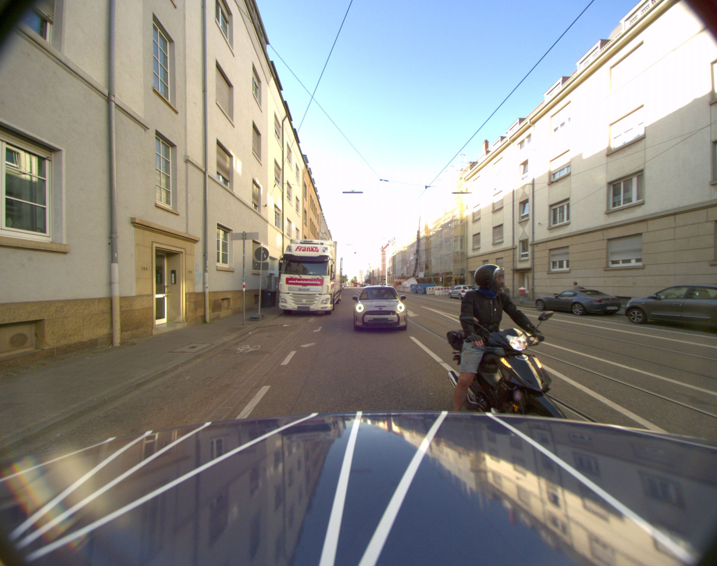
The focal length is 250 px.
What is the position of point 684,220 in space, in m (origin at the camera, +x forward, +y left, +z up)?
(11.06, -14.25, 2.86)

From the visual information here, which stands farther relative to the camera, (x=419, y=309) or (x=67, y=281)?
(x=419, y=309)

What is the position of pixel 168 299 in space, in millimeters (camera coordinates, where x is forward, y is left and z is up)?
(7799, 5944, -442)

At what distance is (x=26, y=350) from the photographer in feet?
13.8

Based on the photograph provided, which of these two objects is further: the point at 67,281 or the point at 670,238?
the point at 670,238

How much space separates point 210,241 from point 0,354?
6291 mm

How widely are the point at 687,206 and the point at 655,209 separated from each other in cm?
119

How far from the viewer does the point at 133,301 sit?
20.2 ft

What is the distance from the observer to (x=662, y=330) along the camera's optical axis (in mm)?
8877

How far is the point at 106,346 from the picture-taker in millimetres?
5437

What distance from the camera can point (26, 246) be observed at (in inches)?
168

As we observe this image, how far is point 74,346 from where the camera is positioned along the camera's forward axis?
4792 mm

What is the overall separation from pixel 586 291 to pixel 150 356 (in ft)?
57.6

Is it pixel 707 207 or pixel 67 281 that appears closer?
pixel 67 281

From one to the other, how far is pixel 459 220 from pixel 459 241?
2491mm

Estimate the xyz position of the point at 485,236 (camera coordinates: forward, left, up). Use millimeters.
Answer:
(27229, -13556, 5313)

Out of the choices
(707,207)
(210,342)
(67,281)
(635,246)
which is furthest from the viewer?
(635,246)

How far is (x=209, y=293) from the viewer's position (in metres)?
9.56

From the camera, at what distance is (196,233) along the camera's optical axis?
8.74m

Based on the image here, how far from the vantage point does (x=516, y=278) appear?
22161mm

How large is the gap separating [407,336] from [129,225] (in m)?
7.79

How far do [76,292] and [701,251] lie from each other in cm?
2064

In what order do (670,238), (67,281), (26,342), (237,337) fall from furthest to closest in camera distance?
1. (670,238)
2. (237,337)
3. (67,281)
4. (26,342)
